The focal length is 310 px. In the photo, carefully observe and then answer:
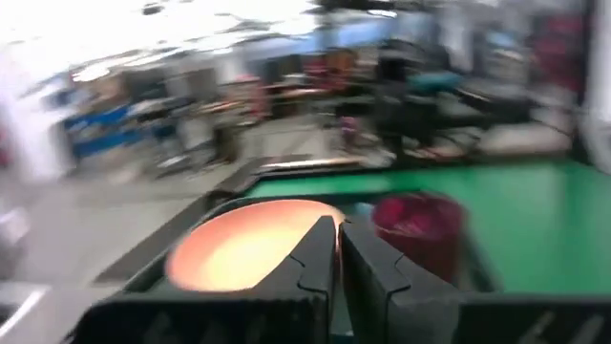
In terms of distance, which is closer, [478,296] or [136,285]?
[478,296]

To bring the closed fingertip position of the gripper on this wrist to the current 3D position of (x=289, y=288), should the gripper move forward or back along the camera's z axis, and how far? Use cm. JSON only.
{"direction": "back", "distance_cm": 5.0}

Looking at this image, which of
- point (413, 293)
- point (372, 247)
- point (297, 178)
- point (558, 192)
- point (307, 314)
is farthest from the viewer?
point (297, 178)

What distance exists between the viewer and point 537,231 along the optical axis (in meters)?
0.368

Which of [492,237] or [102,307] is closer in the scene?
[102,307]

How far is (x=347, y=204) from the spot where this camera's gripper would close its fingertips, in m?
0.412

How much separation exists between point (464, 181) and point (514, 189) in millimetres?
76

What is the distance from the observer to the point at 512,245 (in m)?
0.352

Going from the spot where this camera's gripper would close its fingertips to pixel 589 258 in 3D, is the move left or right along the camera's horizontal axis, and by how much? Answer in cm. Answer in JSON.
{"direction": "right", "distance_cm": 27.9}

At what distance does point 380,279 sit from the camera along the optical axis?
63 mm

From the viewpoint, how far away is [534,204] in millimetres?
424

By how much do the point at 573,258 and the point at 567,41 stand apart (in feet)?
1.591

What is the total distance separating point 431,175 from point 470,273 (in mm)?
283

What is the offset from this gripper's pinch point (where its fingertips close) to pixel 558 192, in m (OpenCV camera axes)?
(0.353, 0.007, 0.334)

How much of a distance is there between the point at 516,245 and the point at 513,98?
445 millimetres

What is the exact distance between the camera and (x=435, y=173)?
580 mm

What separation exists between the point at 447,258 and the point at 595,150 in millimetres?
530

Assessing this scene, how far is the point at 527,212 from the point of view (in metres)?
0.408

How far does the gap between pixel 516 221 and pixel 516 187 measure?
11.1 cm

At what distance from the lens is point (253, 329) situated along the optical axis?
0.036 meters

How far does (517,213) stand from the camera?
1.344 ft

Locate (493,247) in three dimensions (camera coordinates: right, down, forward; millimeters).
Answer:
(214, 84, 355)

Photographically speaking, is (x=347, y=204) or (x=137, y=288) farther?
(x=347, y=204)

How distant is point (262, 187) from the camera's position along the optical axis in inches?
25.40

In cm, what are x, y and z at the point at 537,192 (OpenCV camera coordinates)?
(34.0, 2.6, 45.3)

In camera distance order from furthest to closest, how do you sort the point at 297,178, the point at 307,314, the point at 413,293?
the point at 297,178
the point at 413,293
the point at 307,314

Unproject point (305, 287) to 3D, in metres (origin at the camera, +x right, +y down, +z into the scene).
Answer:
(0.000, 0.022, 0.060)
